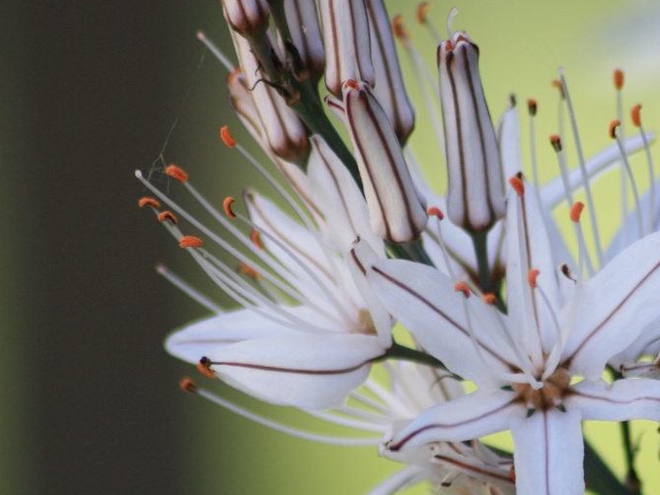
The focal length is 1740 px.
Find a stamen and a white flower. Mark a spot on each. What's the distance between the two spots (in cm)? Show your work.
Stamen: pixel (581, 160), depth ≈ 15.6 cm
White flower: pixel (543, 356), depth ≈ 14.3 cm
Gap across the image ≈ 1.8 cm
Depth gap = 15.6 − 14.3 = 1.3 cm
Total distance = √(gap across the image² + depth gap²) = √(1.8² + 1.3²) = 2.2 cm
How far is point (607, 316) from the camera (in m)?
0.14
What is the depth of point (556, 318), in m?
0.15
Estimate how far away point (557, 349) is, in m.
0.14
